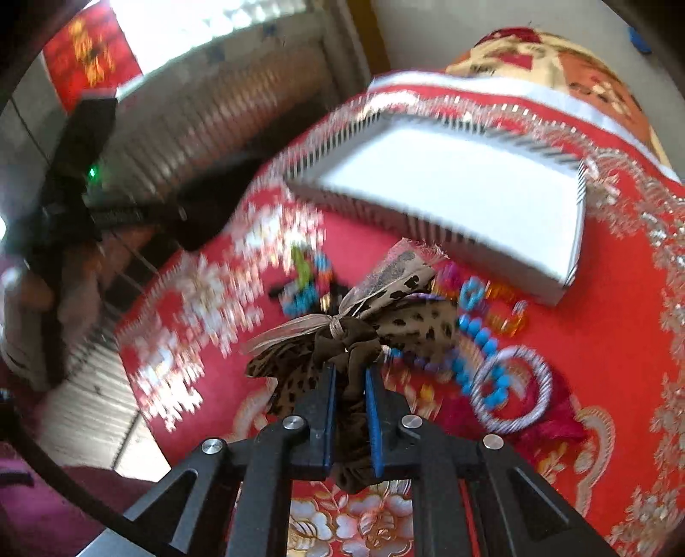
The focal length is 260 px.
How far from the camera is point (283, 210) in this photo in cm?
32.0

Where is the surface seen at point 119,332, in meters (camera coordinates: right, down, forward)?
(-0.368, 0.046, 0.314)

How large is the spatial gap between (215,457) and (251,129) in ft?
2.03

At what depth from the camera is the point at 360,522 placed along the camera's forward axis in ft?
0.43

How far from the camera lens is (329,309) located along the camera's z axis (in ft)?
0.68

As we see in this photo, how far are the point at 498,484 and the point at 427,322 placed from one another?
86 mm

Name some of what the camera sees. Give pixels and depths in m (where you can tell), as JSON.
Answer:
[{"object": "striped box", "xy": [428, 232], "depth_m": 0.206}, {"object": "leopard-print hair bow", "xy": [403, 317], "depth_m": 0.127}, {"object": "blue bead bracelet", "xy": [475, 334]}, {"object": "silver bangle", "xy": [510, 392]}, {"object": "red bow", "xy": [552, 424], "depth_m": 0.113}]

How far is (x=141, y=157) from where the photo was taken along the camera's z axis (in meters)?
0.31

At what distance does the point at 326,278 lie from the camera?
0.22 metres

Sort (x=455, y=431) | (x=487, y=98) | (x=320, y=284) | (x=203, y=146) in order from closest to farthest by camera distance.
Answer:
(x=455, y=431)
(x=320, y=284)
(x=487, y=98)
(x=203, y=146)

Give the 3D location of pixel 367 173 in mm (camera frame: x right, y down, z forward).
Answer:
(30, -167, 309)

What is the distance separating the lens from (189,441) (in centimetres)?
19.1

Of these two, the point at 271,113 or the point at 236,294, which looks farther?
the point at 271,113

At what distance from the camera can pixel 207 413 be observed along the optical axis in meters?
0.20

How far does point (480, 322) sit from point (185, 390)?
275mm

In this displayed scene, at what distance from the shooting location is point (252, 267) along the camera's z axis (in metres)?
0.28

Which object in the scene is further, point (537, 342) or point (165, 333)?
point (165, 333)

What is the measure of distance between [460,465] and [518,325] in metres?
0.15
